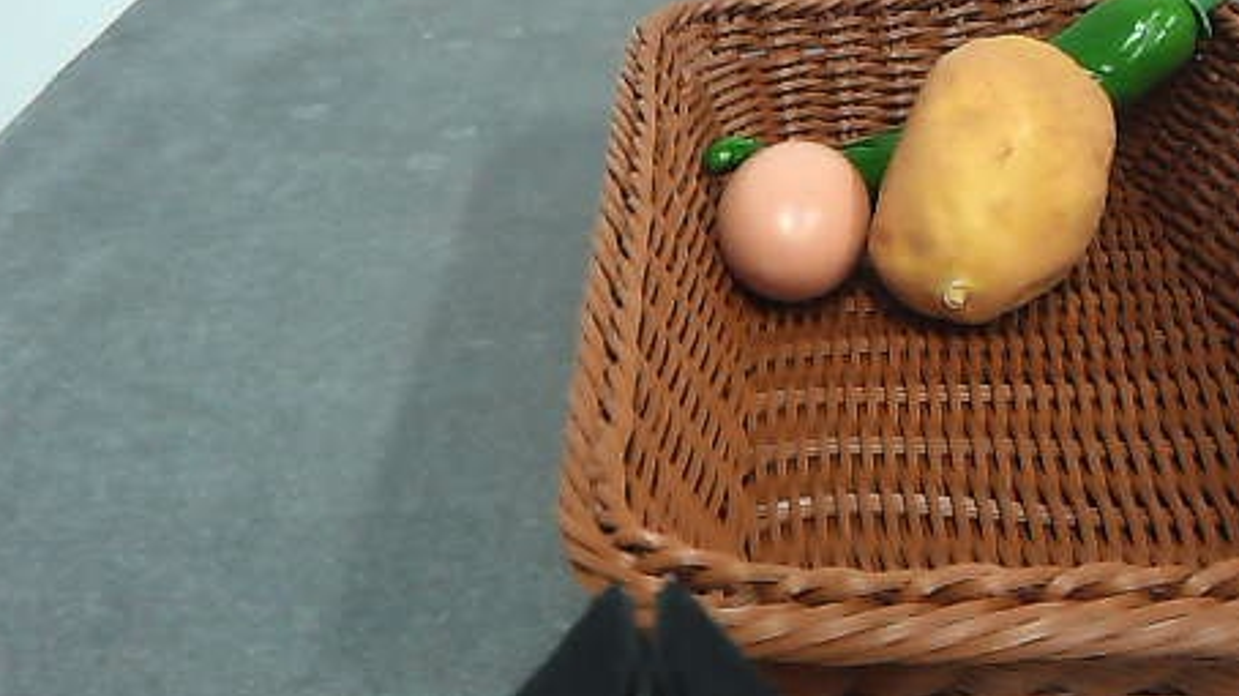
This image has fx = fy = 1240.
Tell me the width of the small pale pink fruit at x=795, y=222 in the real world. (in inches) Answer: Width-wise, the small pale pink fruit at x=795, y=222 comes in at 1.6in.
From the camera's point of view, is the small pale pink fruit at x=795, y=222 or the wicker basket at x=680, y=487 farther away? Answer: Of the wicker basket at x=680, y=487 and the small pale pink fruit at x=795, y=222, the more distant from the viewpoint is the small pale pink fruit.
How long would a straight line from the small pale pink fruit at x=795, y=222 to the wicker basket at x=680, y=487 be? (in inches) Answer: The distance from the small pale pink fruit at x=795, y=222 to the wicker basket at x=680, y=487 is 4.0in.
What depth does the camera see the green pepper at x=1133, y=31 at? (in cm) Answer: The distance between the lens and the green pepper at x=1133, y=31 is 37.9cm.
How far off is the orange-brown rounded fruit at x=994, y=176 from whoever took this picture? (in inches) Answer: Along the camera's viewing axis, the orange-brown rounded fruit at x=994, y=176 is 12.1in out.
